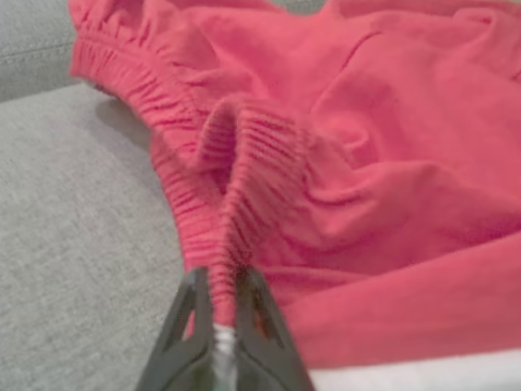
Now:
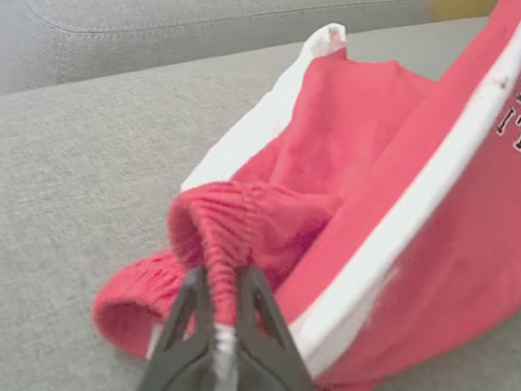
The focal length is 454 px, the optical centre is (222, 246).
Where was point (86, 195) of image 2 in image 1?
out of view
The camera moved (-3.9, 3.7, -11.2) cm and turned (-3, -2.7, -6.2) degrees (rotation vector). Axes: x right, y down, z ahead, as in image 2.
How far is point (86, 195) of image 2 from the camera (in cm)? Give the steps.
In image 1: out of view, so can't triangulate
Depth: about 21.9 cm
